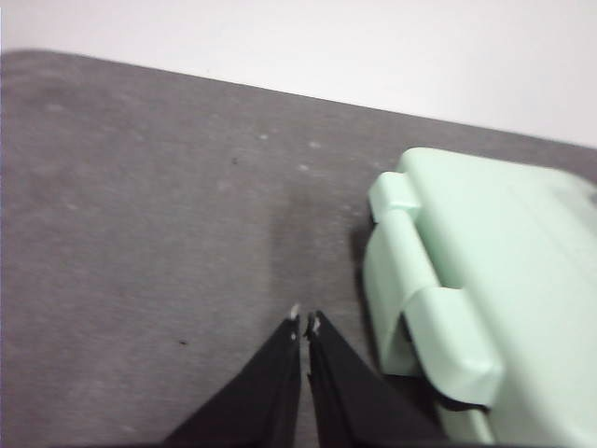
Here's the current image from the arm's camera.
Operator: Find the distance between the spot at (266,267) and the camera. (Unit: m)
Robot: That's 0.320 m.
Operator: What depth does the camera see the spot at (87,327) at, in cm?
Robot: Roughly 24.6 cm.
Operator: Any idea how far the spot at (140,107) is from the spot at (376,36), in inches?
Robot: Approximately 14.4 in.
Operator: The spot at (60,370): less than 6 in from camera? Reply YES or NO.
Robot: NO
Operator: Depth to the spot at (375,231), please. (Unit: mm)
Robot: Depth: 288 mm.
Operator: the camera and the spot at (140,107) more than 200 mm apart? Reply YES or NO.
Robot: YES
